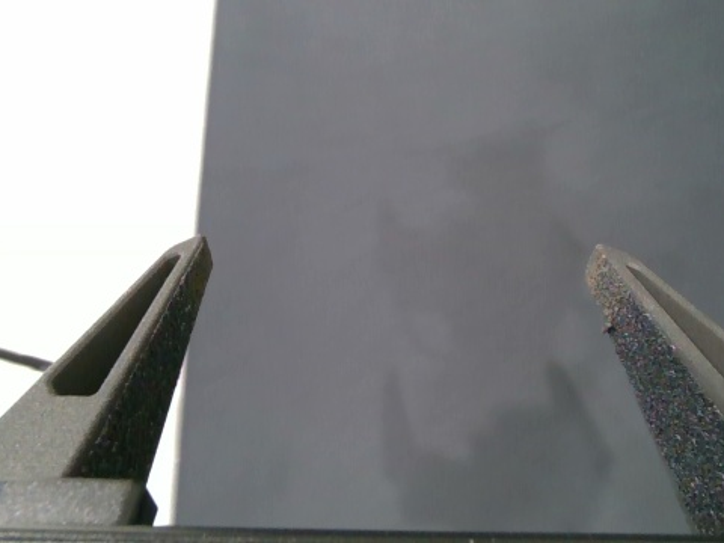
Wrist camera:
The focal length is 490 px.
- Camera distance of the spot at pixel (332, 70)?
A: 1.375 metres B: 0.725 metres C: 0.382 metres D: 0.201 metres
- C
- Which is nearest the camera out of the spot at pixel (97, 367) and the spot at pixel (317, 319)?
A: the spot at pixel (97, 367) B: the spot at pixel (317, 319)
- A
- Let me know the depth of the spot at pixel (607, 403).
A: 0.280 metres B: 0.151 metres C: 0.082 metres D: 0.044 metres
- A
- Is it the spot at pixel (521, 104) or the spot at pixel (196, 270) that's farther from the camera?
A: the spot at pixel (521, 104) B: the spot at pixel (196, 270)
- A
